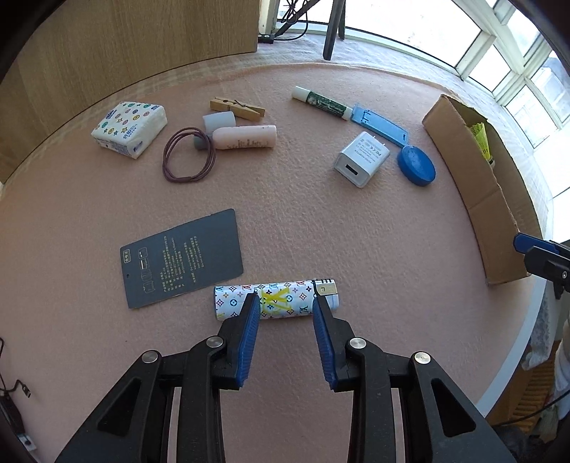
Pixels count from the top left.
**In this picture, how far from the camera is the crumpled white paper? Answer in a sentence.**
I can't tell, because I don't see any crumpled white paper.

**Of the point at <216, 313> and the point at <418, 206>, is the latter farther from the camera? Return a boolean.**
true

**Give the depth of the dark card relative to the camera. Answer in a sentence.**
I'd say 150 millimeters.

